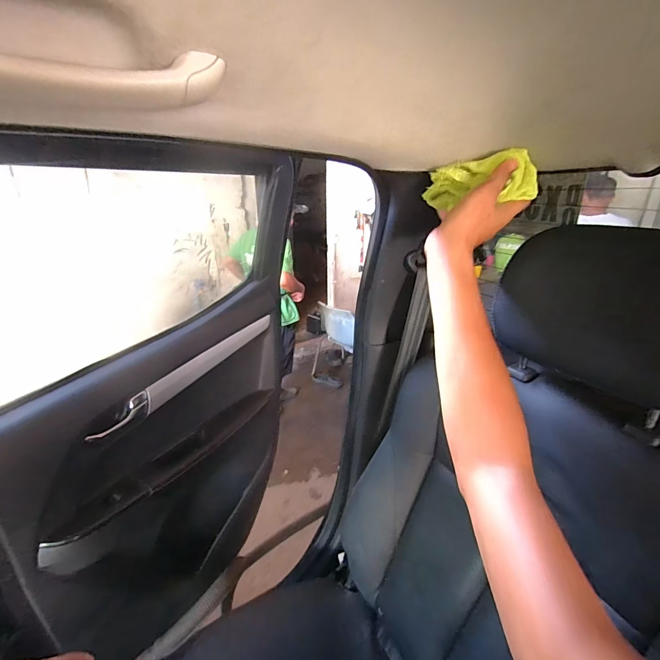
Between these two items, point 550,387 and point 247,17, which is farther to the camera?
point 550,387

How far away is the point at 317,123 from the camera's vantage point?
0.329m

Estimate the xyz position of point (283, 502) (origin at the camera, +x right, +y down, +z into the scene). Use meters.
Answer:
(-0.237, 0.882, 1.786)

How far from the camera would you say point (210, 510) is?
0.888 metres

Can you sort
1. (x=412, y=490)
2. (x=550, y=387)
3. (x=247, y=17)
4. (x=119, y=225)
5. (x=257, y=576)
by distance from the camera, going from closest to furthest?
(x=247, y=17) → (x=550, y=387) → (x=412, y=490) → (x=257, y=576) → (x=119, y=225)

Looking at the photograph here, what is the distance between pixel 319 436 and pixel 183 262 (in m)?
1.527

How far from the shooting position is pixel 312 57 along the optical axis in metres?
0.257

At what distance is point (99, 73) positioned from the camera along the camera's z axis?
210mm

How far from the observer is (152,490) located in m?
0.685

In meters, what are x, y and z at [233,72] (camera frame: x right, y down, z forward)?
(-0.070, -0.188, 0.254)

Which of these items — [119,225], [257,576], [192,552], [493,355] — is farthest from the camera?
[119,225]

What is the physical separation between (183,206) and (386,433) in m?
2.158

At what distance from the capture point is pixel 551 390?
0.462m

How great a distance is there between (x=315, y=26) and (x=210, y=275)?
245.1 cm

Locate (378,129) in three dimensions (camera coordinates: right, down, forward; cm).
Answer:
(5.0, -20.6, 35.8)

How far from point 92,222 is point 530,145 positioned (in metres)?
2.224

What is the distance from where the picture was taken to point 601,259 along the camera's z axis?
1.195 feet

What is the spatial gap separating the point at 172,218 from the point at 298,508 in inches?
75.17

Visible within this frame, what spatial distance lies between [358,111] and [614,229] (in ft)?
0.927

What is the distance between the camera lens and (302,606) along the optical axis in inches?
26.64

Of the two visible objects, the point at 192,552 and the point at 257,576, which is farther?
the point at 257,576

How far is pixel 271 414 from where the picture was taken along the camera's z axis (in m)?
1.020

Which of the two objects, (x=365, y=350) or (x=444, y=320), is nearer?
(x=444, y=320)
